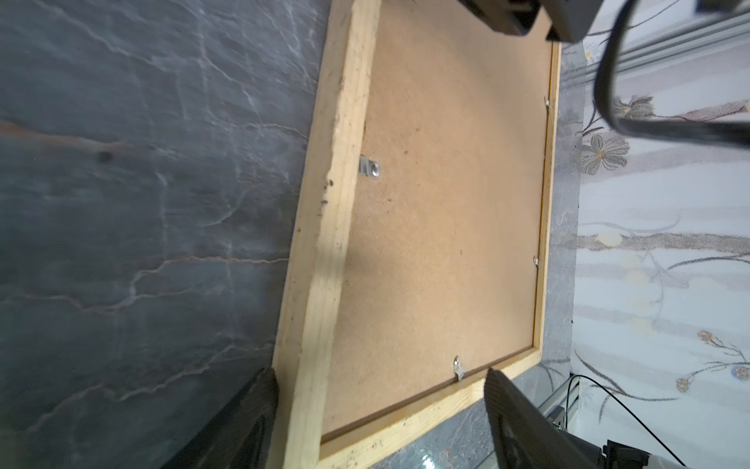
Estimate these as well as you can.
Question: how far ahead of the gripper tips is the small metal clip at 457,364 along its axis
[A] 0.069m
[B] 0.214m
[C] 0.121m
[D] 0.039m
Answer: A

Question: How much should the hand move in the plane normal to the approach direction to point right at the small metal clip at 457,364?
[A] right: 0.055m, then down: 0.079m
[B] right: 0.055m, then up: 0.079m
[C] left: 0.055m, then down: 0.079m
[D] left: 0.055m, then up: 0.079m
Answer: A

